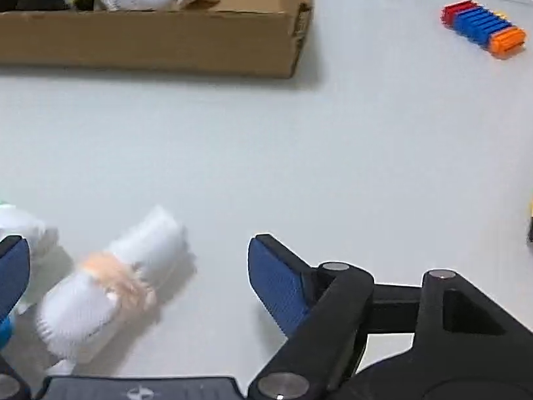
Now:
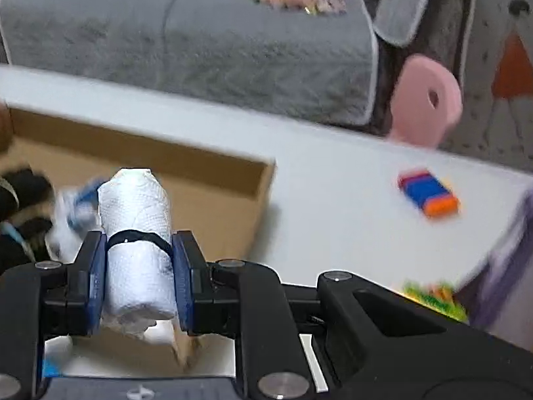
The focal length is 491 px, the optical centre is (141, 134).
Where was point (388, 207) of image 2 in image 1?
[441, 48]
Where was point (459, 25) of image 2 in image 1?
out of view
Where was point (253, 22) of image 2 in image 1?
out of view
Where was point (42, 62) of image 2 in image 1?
out of view
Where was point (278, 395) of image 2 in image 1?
on the gripper
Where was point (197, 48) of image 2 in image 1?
out of view
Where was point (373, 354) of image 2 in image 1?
on the gripper
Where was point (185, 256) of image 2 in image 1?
on the gripper
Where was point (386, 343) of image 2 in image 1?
on the gripper
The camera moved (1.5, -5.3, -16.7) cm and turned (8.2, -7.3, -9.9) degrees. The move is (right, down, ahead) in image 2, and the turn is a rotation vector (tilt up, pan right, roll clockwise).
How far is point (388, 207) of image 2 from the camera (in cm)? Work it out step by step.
Match in image 1: (441, 48)
Lens distortion: too large to triangulate
Estimated depth ≈ 44.2 cm
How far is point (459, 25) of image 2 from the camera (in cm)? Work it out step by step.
Match in image 1: out of view, so can't triangulate
Estimated depth ≈ 95.0 cm
